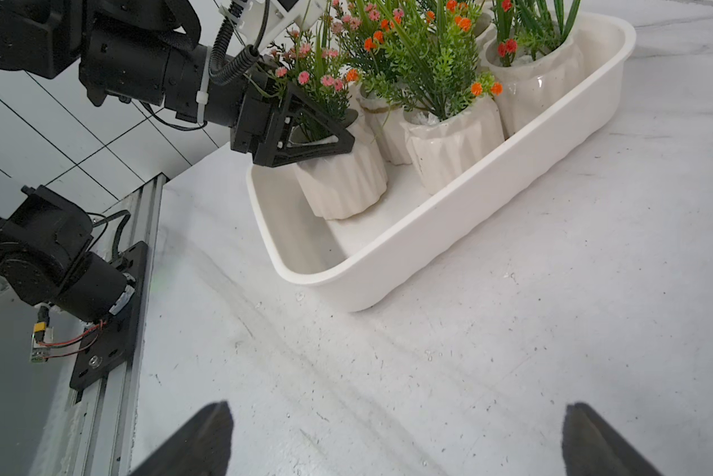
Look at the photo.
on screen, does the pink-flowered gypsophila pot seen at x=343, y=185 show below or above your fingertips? above
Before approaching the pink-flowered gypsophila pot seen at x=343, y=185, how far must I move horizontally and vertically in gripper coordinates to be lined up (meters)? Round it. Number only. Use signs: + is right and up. [-0.05, -0.06]
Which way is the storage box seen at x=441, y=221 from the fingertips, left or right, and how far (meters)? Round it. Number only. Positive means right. 0.03
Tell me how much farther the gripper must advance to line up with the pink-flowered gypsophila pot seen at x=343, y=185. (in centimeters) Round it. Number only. 28
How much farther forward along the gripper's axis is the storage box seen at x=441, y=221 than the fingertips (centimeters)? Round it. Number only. 19
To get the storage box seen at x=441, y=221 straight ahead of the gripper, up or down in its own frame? down
